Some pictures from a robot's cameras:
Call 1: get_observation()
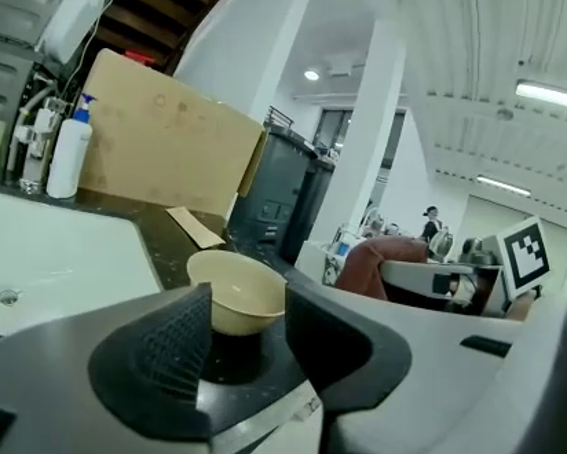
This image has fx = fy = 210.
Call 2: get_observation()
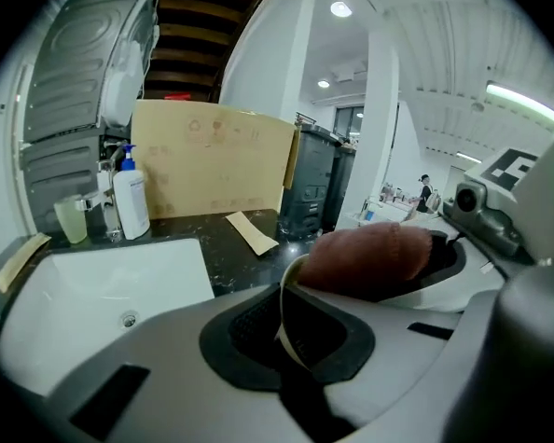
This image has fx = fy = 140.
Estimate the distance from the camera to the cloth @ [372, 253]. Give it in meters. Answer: Depth: 0.07 m.
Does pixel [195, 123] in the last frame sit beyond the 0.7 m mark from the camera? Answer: no
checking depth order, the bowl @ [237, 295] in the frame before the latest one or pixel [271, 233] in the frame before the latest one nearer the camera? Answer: That would be the bowl @ [237, 295] in the frame before the latest one.
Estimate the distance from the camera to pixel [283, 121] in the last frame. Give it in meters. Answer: 0.44 m or so.
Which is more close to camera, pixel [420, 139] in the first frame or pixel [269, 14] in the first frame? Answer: Pixel [269, 14] in the first frame is nearer.
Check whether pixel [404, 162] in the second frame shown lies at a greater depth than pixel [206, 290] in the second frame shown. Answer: yes
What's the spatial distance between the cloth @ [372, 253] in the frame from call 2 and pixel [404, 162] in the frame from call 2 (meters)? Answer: ~6.22 m
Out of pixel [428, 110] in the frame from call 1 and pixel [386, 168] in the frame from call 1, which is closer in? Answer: Pixel [428, 110] in the frame from call 1.
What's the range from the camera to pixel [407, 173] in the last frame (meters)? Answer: Looks like 3.80 m.
